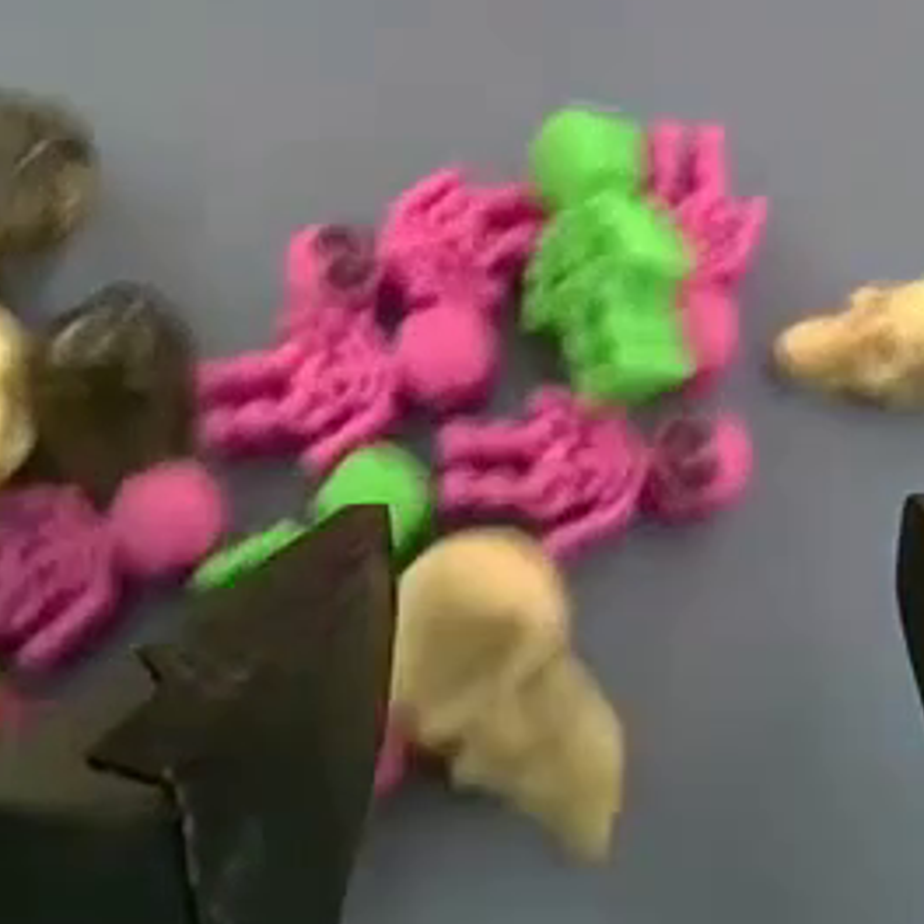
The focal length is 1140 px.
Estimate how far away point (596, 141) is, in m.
0.133
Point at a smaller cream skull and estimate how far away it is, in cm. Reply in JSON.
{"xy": [894, 334], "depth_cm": 13.3}
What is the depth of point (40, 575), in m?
0.119
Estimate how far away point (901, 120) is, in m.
0.156
